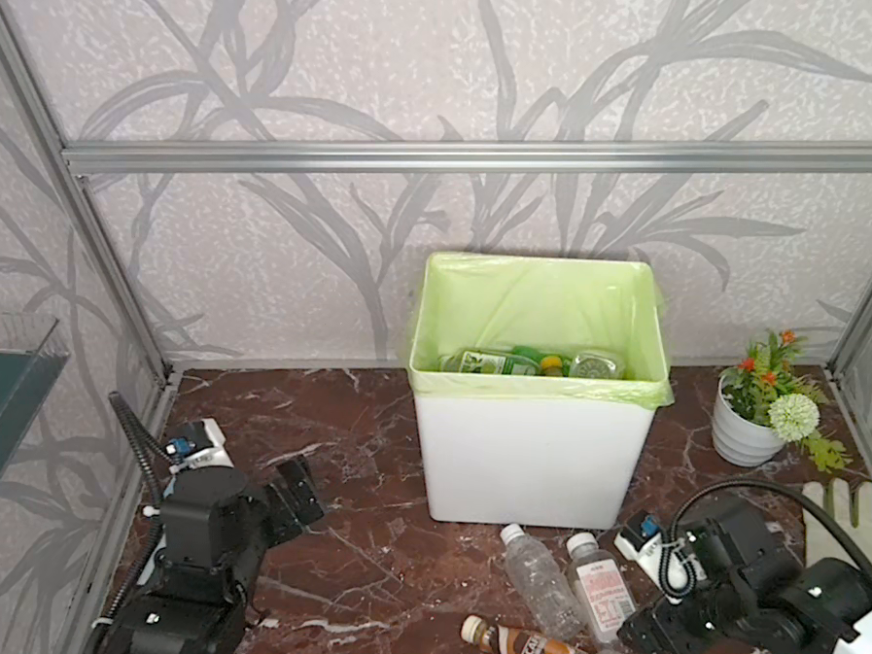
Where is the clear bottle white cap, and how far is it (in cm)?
(543, 589), 95.5 cm
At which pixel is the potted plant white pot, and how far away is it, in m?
(765, 404), 1.005 m
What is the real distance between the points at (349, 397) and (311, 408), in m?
0.067
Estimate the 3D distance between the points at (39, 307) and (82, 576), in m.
0.385
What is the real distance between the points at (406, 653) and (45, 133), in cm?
81.2
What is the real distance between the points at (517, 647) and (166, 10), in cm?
86.7
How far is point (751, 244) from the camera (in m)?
1.114
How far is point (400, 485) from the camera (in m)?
1.089
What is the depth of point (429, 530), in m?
1.033
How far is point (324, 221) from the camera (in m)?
1.073
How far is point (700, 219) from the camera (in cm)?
107.7
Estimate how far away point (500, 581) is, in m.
0.977
